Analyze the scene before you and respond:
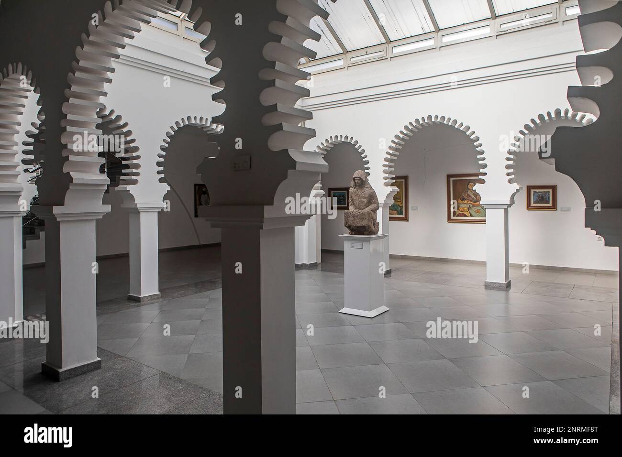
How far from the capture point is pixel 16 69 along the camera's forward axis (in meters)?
4.85

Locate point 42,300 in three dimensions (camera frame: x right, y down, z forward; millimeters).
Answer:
(-5344, 1435, 8055)

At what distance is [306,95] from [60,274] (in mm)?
3407

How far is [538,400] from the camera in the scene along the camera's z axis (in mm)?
3904

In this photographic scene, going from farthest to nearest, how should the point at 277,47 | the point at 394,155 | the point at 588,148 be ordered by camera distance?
the point at 394,155
the point at 277,47
the point at 588,148

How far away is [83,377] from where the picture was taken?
448 centimetres

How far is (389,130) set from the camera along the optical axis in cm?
1036

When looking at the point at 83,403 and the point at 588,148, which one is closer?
the point at 588,148

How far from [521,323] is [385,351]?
2593mm

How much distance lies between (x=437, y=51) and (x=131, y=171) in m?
7.47

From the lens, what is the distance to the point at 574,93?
6.20 ft

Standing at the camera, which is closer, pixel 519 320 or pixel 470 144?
pixel 519 320

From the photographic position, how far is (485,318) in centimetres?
665

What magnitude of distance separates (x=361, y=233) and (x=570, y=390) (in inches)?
152

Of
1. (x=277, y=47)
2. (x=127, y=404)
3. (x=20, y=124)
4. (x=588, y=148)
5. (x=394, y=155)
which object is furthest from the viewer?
(x=394, y=155)

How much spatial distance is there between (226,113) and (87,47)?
2.40m

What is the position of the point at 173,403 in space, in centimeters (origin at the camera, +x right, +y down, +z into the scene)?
(-133, 169, 390)

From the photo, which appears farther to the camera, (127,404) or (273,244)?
(127,404)

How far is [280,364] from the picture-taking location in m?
2.66

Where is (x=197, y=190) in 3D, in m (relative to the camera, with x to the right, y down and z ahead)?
(-4.75, -1.62, 16.97)

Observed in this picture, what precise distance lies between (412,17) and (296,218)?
8.99 metres

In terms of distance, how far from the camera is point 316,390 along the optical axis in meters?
4.16

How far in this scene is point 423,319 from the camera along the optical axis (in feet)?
21.8
